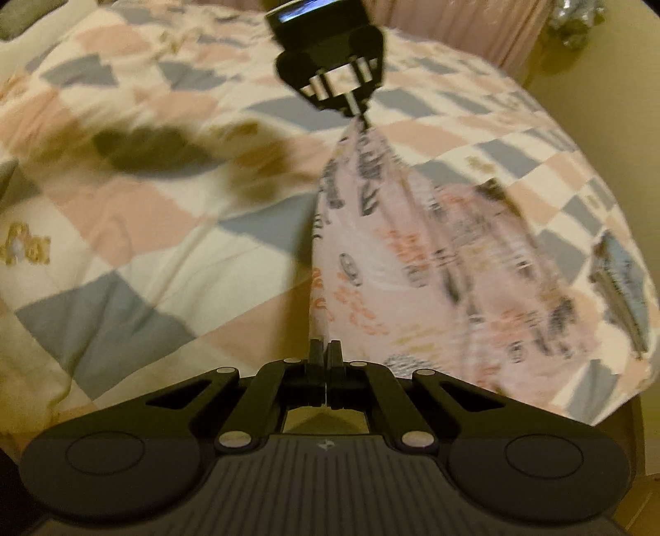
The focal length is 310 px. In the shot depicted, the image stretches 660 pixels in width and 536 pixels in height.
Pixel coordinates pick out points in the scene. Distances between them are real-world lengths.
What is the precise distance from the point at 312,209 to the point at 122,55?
19.94 inches

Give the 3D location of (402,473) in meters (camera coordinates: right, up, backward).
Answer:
(0.013, -0.035, -0.048)

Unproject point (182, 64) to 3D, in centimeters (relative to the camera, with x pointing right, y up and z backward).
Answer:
(-32.3, 47.1, -49.1)

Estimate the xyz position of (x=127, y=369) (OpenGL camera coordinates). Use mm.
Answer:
(-194, -83, -238)

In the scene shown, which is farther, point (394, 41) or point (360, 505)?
point (394, 41)

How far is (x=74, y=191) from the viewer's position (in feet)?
0.877

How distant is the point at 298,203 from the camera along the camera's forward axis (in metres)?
0.387

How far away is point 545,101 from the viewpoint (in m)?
1.562

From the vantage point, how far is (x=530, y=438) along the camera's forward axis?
0.051 m

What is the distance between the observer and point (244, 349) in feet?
0.919

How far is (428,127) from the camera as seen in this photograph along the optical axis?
23.16 inches

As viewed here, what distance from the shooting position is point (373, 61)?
28.9cm

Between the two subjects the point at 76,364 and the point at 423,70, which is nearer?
the point at 76,364

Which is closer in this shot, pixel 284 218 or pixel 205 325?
pixel 205 325

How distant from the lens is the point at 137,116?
37.0 centimetres

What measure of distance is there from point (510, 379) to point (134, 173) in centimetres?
56.9

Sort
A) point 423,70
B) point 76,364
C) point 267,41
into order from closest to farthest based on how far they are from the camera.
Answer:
1. point 76,364
2. point 267,41
3. point 423,70

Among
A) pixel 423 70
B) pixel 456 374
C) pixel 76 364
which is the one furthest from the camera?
pixel 423 70

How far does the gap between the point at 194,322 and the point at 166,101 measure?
42.2 centimetres

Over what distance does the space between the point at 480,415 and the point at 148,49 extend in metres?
0.736

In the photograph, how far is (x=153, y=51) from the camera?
420 millimetres

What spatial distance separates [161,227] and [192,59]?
507 millimetres

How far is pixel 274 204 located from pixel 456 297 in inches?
10.22
